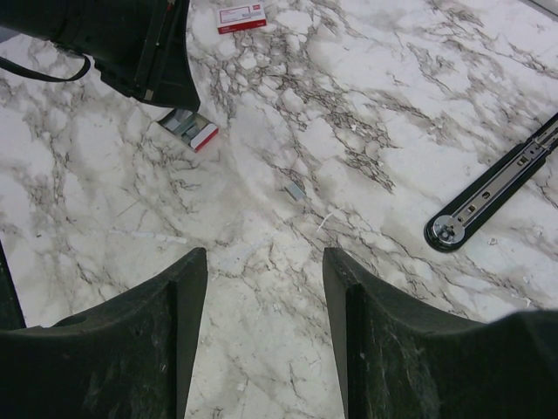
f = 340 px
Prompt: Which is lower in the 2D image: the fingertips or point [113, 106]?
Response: the fingertips

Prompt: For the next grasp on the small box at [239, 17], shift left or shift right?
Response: left

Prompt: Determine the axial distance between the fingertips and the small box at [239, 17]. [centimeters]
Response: 43.1

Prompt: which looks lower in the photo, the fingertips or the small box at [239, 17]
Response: the fingertips

